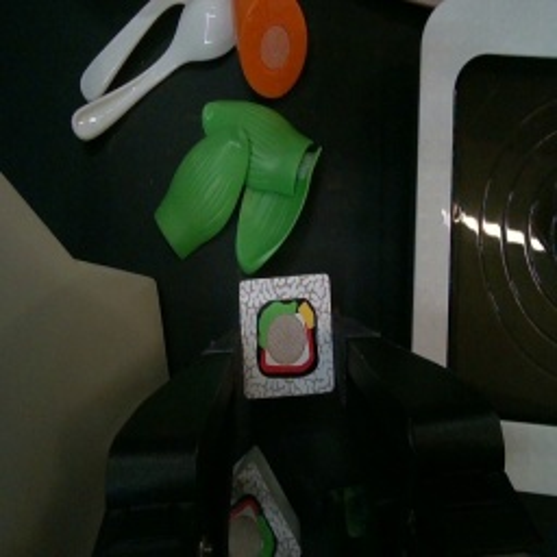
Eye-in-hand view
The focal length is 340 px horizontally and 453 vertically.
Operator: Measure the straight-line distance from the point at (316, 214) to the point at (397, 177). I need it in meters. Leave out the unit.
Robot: 0.033
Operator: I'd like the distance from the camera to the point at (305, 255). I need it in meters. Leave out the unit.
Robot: 0.133
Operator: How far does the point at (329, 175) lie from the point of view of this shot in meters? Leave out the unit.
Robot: 0.133
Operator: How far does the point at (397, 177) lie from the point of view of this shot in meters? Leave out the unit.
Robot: 0.132
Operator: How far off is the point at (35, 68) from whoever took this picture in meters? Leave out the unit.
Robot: 0.140
